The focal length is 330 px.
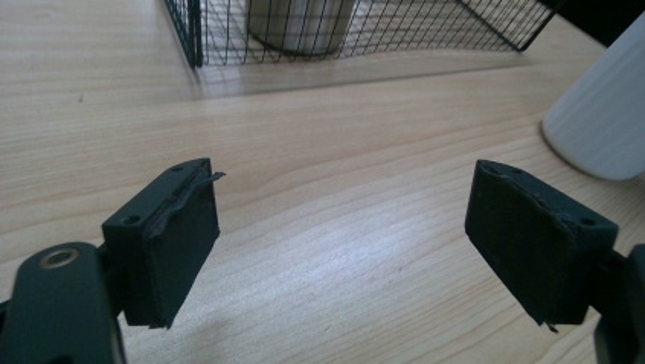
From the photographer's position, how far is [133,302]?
72mm

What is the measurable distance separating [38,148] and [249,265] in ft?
0.403

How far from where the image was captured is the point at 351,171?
0.206m

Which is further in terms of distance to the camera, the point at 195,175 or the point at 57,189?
the point at 57,189

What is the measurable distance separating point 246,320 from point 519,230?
0.110m

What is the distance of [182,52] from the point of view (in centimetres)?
23.7

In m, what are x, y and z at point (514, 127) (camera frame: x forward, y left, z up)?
(0.282, -0.164, 0.047)

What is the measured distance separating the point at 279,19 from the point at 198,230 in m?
0.205

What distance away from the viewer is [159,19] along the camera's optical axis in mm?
254

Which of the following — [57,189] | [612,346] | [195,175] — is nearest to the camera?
[612,346]

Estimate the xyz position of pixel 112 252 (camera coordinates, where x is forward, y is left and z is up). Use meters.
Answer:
(0.068, 0.044, -0.015)

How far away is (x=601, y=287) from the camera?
68 millimetres

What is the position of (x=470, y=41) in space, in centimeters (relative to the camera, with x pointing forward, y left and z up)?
(36.6, -16.4, 15.6)

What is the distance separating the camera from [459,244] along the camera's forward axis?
19.2cm

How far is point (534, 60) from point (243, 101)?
0.349 meters

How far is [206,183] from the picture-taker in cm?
9.5

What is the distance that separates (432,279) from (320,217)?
6.7cm

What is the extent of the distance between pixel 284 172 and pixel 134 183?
3.05 inches

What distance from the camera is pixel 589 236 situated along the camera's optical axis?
0.067 m

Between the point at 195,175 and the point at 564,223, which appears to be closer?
the point at 564,223

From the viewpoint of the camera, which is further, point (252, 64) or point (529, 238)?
point (252, 64)

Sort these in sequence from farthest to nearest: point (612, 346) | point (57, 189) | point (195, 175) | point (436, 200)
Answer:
point (436, 200) → point (57, 189) → point (195, 175) → point (612, 346)

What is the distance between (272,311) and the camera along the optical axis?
145mm
